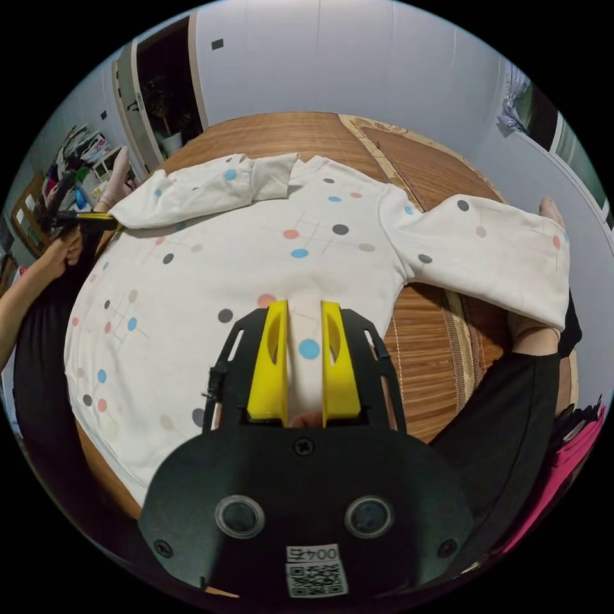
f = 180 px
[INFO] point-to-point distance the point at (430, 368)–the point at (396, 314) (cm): 7
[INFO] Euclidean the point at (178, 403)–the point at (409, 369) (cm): 25
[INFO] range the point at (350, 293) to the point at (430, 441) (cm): 19
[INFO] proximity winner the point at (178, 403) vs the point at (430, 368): point at (178, 403)
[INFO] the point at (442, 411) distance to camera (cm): 15
